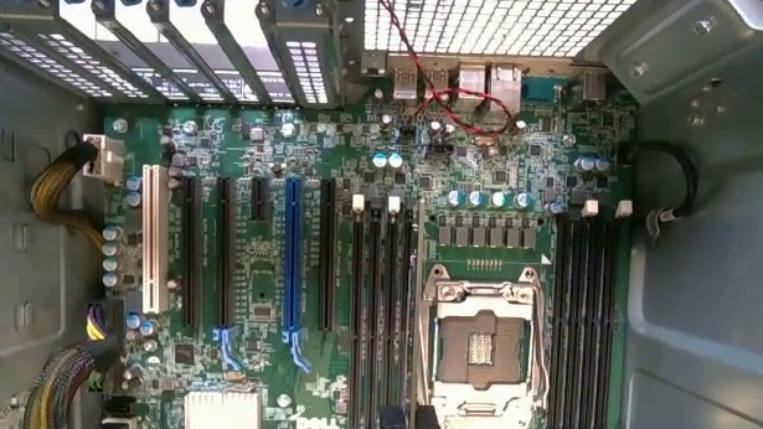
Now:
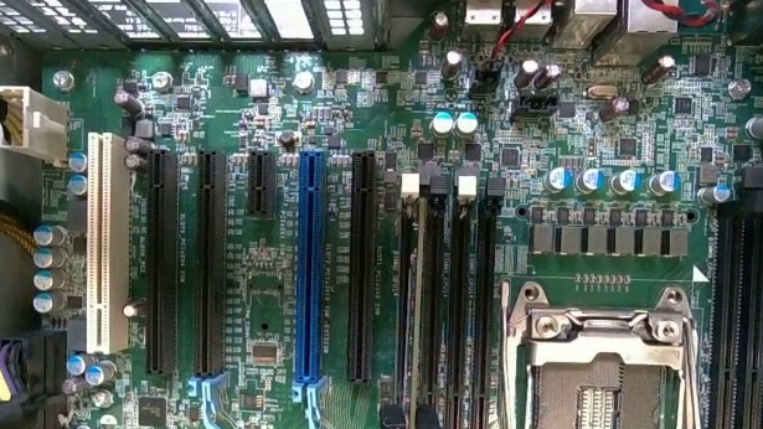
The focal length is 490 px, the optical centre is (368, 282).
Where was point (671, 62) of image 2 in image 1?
[523, 124]
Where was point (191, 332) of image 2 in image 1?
[212, 299]
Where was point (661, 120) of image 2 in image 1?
[522, 159]
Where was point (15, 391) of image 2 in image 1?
[105, 334]
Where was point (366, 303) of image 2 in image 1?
[331, 278]
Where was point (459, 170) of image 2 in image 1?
[391, 191]
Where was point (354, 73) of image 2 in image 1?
[321, 125]
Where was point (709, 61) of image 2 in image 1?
[551, 122]
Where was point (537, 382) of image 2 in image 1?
[442, 329]
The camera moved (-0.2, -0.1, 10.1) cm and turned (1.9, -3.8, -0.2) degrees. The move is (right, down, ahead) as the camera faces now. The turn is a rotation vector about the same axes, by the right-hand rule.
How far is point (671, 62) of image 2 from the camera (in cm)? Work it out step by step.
Match in image 1: (523, 124)
Lens distortion: small
Corrected for the turn = (523, 124) rotated by (-1.9, 3.8, 0.2) degrees = (558, 139)
Shift in x = 558 - 671 = -113 px
Pixels from centre = 558 - 368 = 190 px
Depth = (focal length * move right - pixels from centre * move ahead) / shift = (490 * (-0.2) - 190 * 10.1) / (-113) = (-98 - 1919) / (-113) = -2017 / (-113) = 17.8 cm
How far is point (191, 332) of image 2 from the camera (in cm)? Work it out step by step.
Match in image 1: (212, 299)
Lens distortion: small
Corrected for the turn = (212, 299) rotated by (-1.9, 3.8, 0.2) degrees = (247, 314)
Shift in x = 247 - 191 = 56 px
Pixels from centre = 247 - 368 = -121 px
Depth = (focal length * move right - pixels from centre * move ahead) / shift = (490 * (-0.2) - (-121) * 10.1) / 56 = (-98 - (-1222.1)) / 56 = 1124.1 / 56 = 20.1 cm
